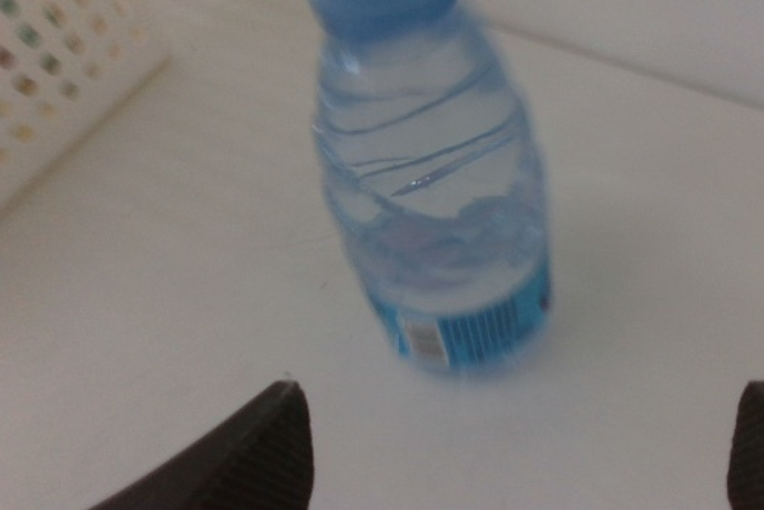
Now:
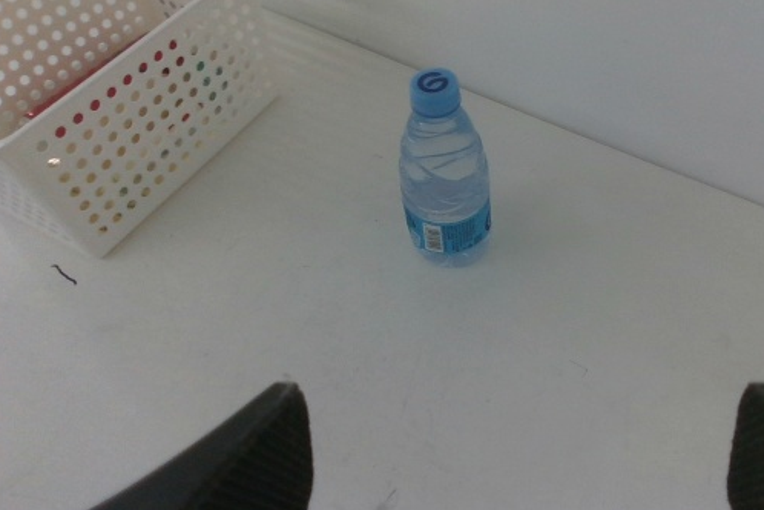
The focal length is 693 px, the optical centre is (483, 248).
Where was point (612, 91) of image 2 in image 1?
out of view
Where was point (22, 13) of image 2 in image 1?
out of view
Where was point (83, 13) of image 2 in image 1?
out of view
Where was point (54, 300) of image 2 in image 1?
out of view
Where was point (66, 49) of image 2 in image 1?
out of view
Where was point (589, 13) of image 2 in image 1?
out of view
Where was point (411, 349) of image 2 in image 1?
out of view
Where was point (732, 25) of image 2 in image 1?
out of view
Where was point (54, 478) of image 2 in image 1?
out of view
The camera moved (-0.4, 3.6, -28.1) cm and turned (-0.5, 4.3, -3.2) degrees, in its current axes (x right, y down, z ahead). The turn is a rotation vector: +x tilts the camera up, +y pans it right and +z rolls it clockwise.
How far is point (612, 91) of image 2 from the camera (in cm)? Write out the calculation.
In image 1: out of view, so can't triangulate
Estimated depth: about 60.6 cm
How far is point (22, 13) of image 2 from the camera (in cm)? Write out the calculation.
In image 1: out of view, so can't triangulate
Estimated depth: about 60.0 cm
